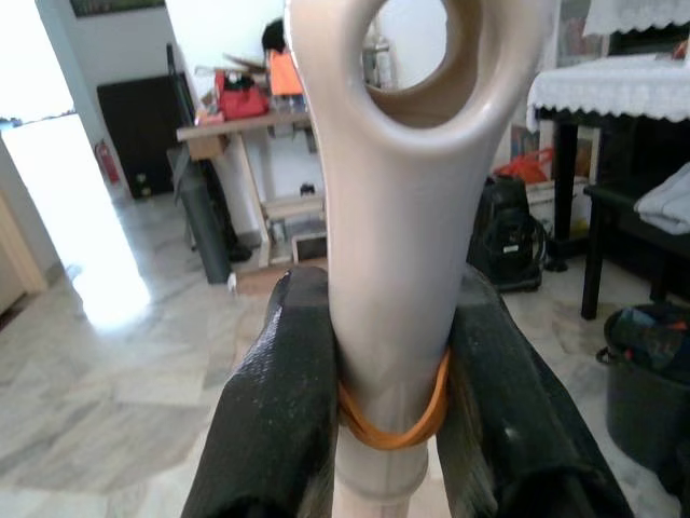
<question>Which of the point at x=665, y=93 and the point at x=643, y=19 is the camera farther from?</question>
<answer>Comparing the point at x=643, y=19 and the point at x=665, y=93, the more distant object is the point at x=643, y=19.</answer>
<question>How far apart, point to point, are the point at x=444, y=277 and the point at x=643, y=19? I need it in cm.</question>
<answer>The estimated distance from the point at x=643, y=19 to the point at x=444, y=277 is 173.2 cm.</answer>
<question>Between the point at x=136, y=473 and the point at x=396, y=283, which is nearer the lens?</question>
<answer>Between the point at x=396, y=283 and the point at x=136, y=473, the one that comes first in depth is the point at x=396, y=283.</answer>
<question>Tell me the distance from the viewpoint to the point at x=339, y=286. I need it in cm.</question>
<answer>Looking through the camera, the point at x=339, y=286 is about 6.6 cm away.</answer>
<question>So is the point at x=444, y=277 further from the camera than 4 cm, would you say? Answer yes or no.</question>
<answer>Yes.</answer>
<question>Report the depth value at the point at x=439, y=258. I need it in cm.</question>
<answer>The camera sees the point at x=439, y=258 at a depth of 6.1 cm.</answer>
